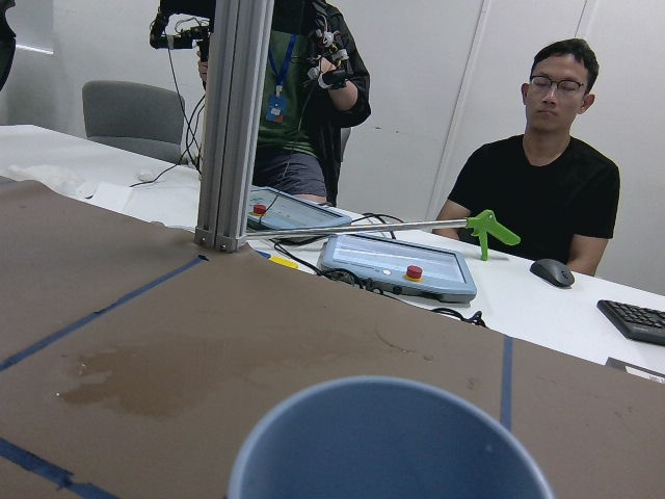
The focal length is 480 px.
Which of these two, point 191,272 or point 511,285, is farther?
point 511,285

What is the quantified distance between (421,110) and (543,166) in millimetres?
1075

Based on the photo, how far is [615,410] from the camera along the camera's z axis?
1.583 feet

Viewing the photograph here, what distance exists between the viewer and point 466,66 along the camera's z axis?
228.0 centimetres

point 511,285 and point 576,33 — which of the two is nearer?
point 511,285

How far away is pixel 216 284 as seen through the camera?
578mm

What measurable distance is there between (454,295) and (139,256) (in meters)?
0.546

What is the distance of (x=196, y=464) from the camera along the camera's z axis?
32.7 cm

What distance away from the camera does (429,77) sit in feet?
7.700

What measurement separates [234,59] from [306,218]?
1.802 ft

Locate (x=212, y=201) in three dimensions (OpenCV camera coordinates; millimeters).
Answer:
(-163, -63, 644)

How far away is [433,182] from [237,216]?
195.9cm

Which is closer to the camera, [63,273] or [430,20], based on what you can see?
[63,273]

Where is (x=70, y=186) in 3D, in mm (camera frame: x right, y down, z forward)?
(-581, -135, 1058)

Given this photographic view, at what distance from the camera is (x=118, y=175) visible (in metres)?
1.282

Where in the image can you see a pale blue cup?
[390, 446]

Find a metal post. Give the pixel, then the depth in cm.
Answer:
(234,124), 60.4 cm

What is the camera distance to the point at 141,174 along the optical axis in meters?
1.318

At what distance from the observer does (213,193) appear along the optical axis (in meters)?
0.641
